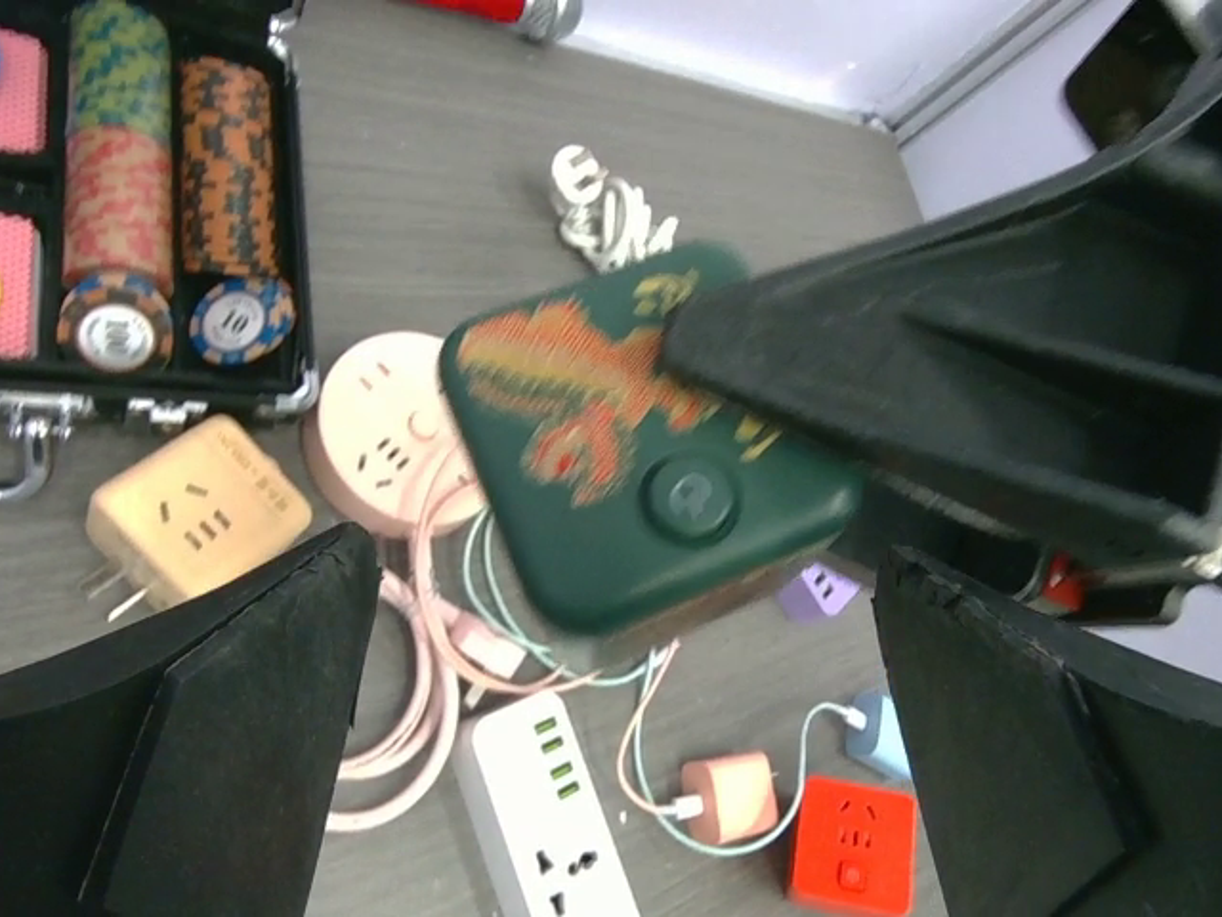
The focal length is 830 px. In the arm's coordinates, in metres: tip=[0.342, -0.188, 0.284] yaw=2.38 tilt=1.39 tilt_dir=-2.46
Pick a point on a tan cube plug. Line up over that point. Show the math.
Tan cube plug: pixel (732, 782)
Where the gripper would land: (627, 561)
Gap right in the picture ≈ 0.223 m
Gap up in the picture ≈ -0.002 m
Picture right, in the arm's axes = (cos(yaw), sin(yaw)) = (cos(2.38), sin(2.38)) = (-0.724, 0.690)
Picture up, in the arm's axes = (-sin(yaw), cos(yaw)) = (-0.690, -0.724)
Move = gap right * picture right + gap up * picture up = 0.223 * (-0.724, 0.690) + (-0.002) * (-0.690, -0.724) = (-0.160, 0.155) m
Target = tip + move = (0.342, -0.188) + (-0.160, 0.155) = (0.182, -0.033) m
Length of the move = sqrt((-0.160)^2 + 0.155^2) = 0.223 m
Lined up before moving (within 0.02 m)? 0.223 >= 0.02, so no
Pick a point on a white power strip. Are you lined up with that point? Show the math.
White power strip: pixel (541, 826)
Where the gripper would land: (627, 561)
Gap right in the picture ≈ 0.110 m (measured in the arm's xy plane; from this camera angle, the point appears left of the landing spot)
Gap up in the picture ≈ -0.027 m
Picture right, in the arm's axes = (cos(yaw), sin(yaw)) = (cos(2.38), sin(2.38)) = (-0.724, 0.690)
Picture up, in the arm's axes = (-sin(yaw), cos(yaw)) = (-0.690, -0.724)
Move = gap right * picture right + gap up * picture up = 0.110 * (-0.724, 0.690) + (-0.027) * (-0.690, -0.724) = (-0.061, 0.095) m
Target = tip + move = (0.342, -0.188) + (-0.061, 0.095) = (0.281, -0.093) m
Length of the move = sqrt((-0.061)^2 + 0.095^2) = 0.113 m
Lined up (within 0.02 m)? 0.113 >= 0.02, so no
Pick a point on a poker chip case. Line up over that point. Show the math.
Poker chip case: pixel (197, 234)
Where the gripper would land: (627, 561)
Gap right in the picture ≈ -0.086 m
Gap up in the picture ≈ 0.204 m
Picture right, in the arm's axes = (cos(yaw), sin(yaw)) = (cos(2.38), sin(2.38)) = (-0.724, 0.690)
Picture up, in the arm's axes = (-sin(yaw), cos(yaw)) = (-0.690, -0.724)
Move = gap right * picture right + gap up * picture up = -0.086 * (-0.724, 0.690) + 0.204 * (-0.690, -0.724) = (-0.078, -0.207) m
Target = tip + move = (0.342, -0.188) + (-0.078, -0.207) = (0.264, -0.395) m
Length of the move = sqrt((-0.078)^2 + (-0.207)^2) = 0.221 m
Lined up before moving (within 0.02 m)? 0.221 >= 0.02, so no
